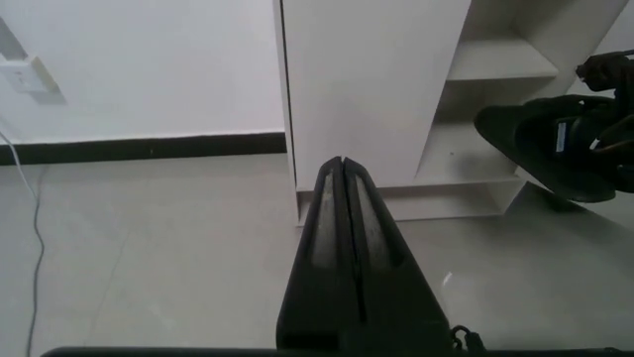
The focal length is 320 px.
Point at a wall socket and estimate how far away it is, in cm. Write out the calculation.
Position in the image: (30, 78)
Edge pixels: (26, 58), (29, 92)
Size in pixels = sqrt((29 - 26)^2 + (92 - 58)^2) = 34 px
Physical size ≈ 6.3 cm
Distance from the camera = focal length * physical size / size in pixels = 320 * 6.3 / 34 = 59.3 cm
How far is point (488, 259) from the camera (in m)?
0.61
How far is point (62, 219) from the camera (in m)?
0.65
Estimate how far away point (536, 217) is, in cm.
67.0
